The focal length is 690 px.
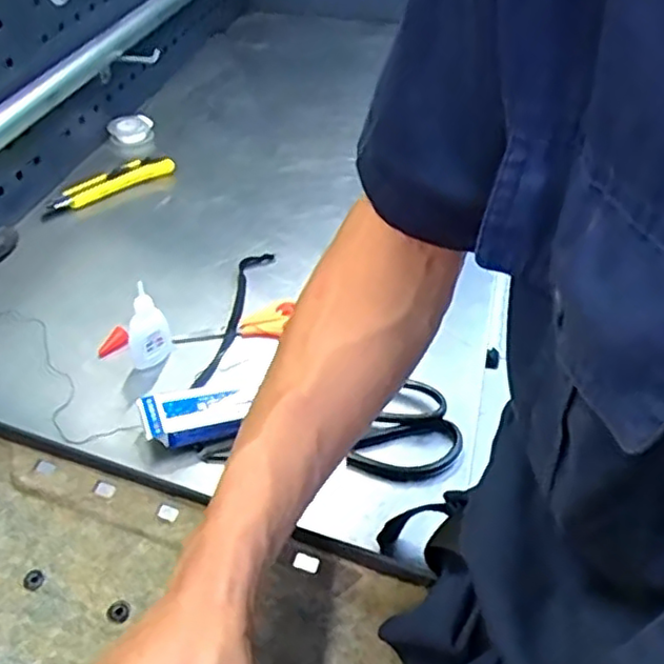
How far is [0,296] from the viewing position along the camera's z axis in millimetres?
654

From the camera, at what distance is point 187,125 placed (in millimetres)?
1008

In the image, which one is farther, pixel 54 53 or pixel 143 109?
pixel 143 109

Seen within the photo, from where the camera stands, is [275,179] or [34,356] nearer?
[34,356]

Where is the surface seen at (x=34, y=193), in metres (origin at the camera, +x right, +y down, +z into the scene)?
(-0.357, -0.166, 0.816)

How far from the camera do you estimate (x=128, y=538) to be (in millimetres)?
429

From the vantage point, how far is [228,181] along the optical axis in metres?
0.877

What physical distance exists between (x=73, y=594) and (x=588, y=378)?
334mm

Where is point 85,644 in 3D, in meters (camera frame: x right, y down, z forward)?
(-0.145, 0.184, 0.388)

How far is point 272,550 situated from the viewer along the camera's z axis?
335mm

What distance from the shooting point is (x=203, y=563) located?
32.0 centimetres

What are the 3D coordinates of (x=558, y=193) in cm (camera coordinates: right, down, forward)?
(8.8, -5.4, 28.0)

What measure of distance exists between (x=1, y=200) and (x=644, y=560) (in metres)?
0.708

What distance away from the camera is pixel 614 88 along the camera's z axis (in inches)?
8.67

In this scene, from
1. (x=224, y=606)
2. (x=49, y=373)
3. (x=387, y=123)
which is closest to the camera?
(x=224, y=606)

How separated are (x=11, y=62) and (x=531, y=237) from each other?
2.190 feet

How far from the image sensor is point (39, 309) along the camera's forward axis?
652 millimetres

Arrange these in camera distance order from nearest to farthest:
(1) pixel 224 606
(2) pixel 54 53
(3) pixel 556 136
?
(3) pixel 556 136, (1) pixel 224 606, (2) pixel 54 53

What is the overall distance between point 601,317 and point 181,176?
2.424 ft

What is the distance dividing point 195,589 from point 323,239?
1.670ft

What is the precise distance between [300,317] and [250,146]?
0.626 metres

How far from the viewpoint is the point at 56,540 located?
0.430m
